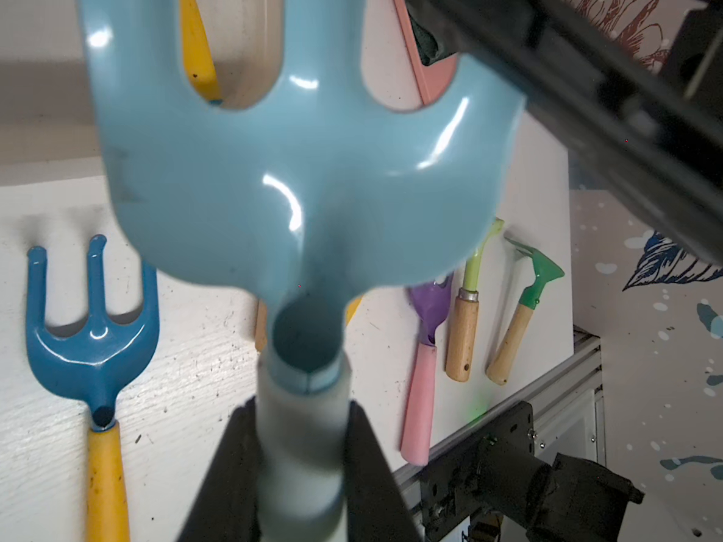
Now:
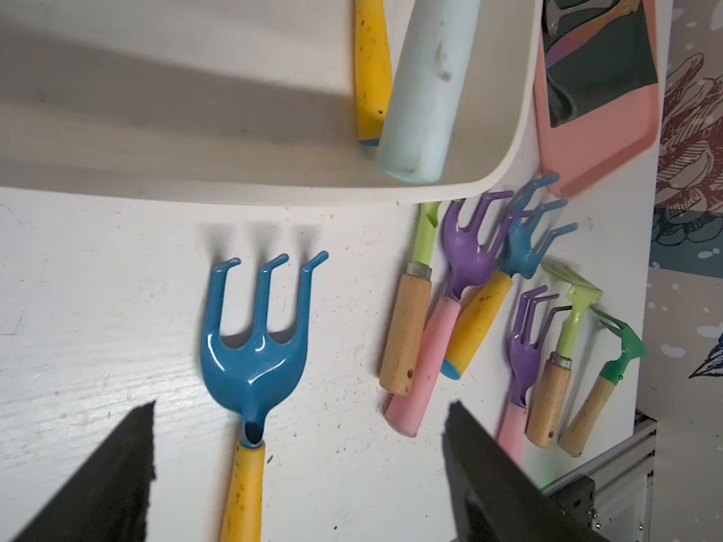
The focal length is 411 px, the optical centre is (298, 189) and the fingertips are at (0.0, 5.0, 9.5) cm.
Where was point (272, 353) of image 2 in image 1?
[117, 336]
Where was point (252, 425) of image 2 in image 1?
[104, 409]
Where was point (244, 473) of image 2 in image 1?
[96, 457]
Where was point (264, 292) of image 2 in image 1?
[97, 276]
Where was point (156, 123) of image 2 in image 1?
out of view
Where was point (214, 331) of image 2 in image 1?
[40, 323]
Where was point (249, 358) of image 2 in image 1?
[89, 345]
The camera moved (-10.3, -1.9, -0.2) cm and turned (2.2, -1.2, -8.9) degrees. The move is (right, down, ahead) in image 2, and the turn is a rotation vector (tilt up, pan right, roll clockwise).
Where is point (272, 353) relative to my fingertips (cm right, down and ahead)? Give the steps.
Same point in image 1: (117, 336)
Lens distortion: small
Without the rotation = (117, 336) rotated by (-2.2, 1.2, 8.9) degrees = (103, 323)
Parallax in x = 103 - 272 = -169 px
Pixels from centre = 103 - 298 = -195 px
Depth = (focal length * move right - pixels from centre * move ahead) / parallax = (411 * (-10.3) - (-195) * (-0.2)) / (-169) = (-4233.3 - 39) / (-169) = -4272.3 / (-169) = 25.3 cm
Right of the camera ~ -1.6 cm
Down from the camera ~ 9.5 cm
From the fingertips = (right, down, depth) - fingertips = (-1.6, 9.5, 25.3) - (0.0, 5.0, 9.5) = (-1.6, 4.5, 15.8) cm
If I closed now, would that point be between the fingertips? no
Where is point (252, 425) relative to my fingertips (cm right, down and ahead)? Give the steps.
Same point in image 1: (104, 409)
Lens distortion: small
Without the rotation = (104, 409) rotated by (-2.2, 1.2, 8.9) degrees = (78, 395)
Parallax in x = 78 - 252 = -174 px
Pixels from centre = 78 - 298 = -220 px
Depth = (focal length * move right - pixels from centre * move ahead) / parallax = (411 * (-10.3) - (-220) * (-0.2)) / (-174) = (-4233.3 - 44) / (-174) = -4277.3 / (-174) = 24.6 cm
Right of the camera ~ -2.8 cm
Down from the camera ~ 13.3 cm
From the fingertips = (right, down, depth) - fingertips = (-2.8, 13.3, 24.6) - (0.0, 5.0, 9.5) = (-2.8, 8.3, 15.1) cm
If I closed now, would that point be between the fingertips? no
